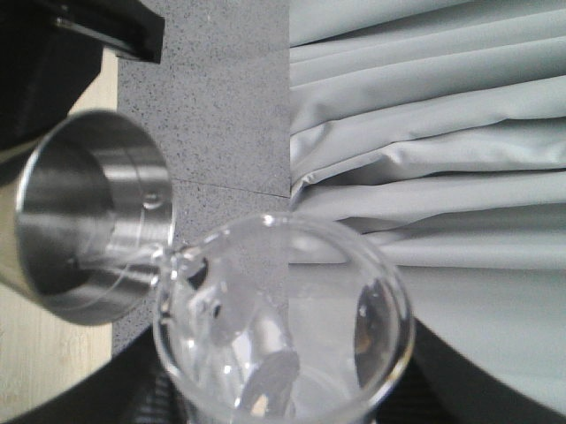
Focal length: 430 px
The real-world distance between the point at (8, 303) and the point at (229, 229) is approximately 0.16 m.
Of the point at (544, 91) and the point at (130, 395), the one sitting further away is the point at (544, 91).
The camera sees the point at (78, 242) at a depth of 0.11 m.
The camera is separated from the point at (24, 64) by 0.11 m.
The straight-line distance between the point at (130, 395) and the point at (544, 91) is 0.50 m.
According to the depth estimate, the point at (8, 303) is 0.20 m from the camera.
